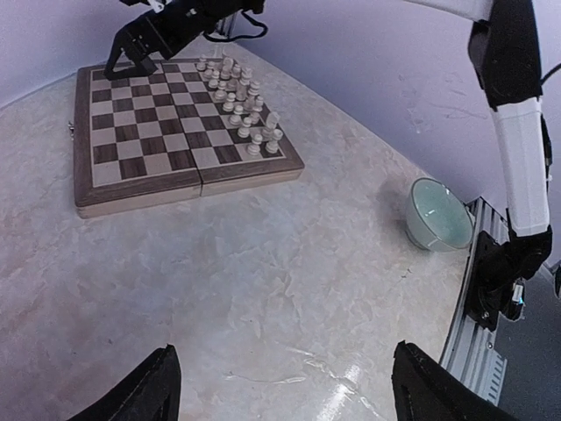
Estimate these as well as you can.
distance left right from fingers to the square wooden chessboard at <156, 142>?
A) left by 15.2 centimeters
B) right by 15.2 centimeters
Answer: A
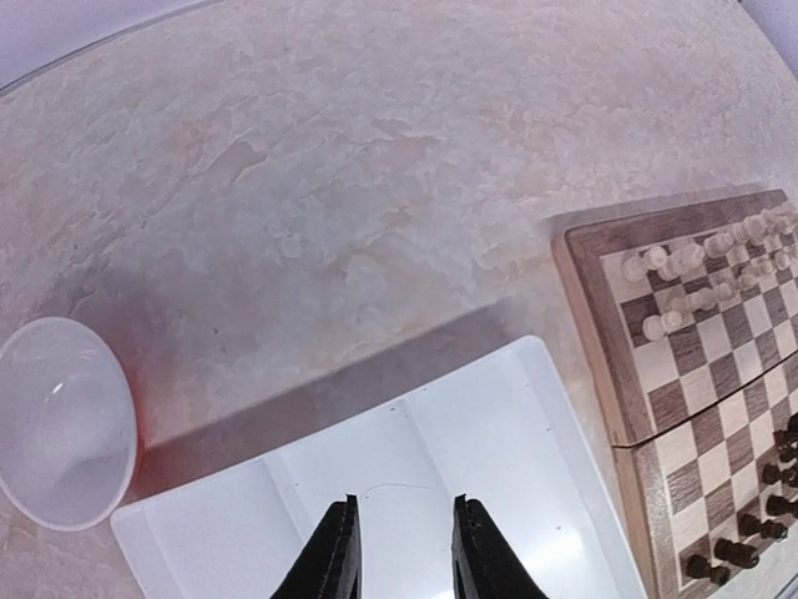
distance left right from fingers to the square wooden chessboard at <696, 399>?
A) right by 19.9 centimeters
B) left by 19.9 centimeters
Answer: A
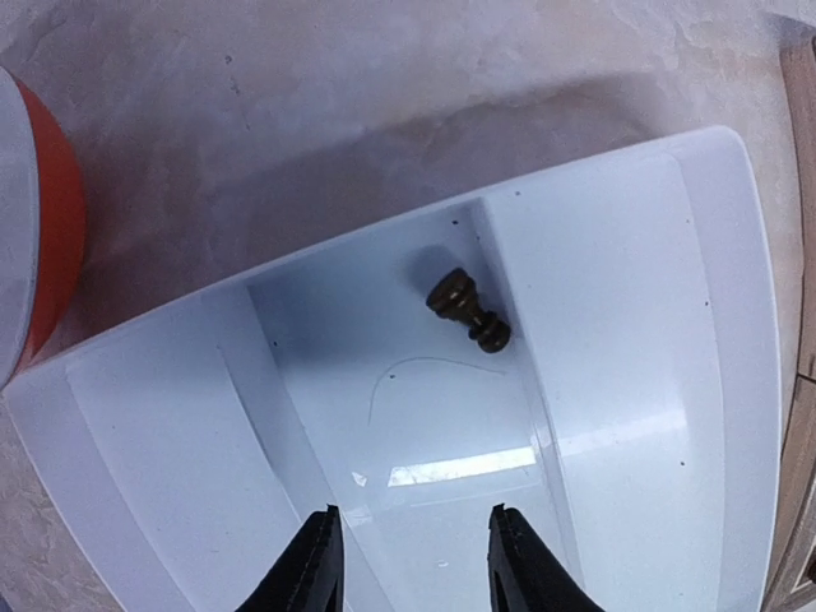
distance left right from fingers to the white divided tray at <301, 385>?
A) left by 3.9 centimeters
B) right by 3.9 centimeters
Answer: A
